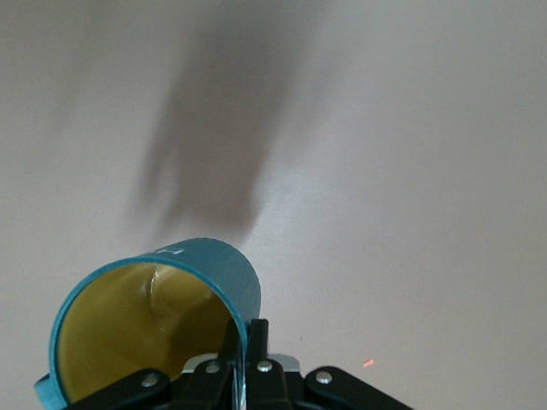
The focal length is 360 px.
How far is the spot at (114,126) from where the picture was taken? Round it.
Close to 29 centimetres.
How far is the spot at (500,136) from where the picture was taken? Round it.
Close to 31 centimetres.
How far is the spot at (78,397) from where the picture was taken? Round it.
Close to 15 centimetres.
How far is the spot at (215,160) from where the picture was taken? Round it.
Close to 30 centimetres.
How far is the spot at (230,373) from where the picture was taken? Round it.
Close to 12 centimetres.
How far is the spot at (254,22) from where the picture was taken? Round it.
Close to 27 centimetres.
